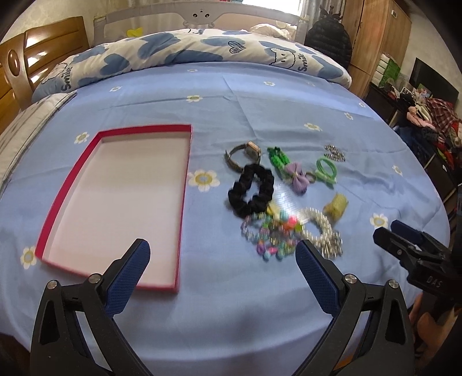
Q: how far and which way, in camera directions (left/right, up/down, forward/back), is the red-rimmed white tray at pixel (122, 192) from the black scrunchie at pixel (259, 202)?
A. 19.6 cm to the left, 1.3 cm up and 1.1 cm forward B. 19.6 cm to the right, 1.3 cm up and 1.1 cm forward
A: A.
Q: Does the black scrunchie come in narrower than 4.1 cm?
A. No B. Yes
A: A.
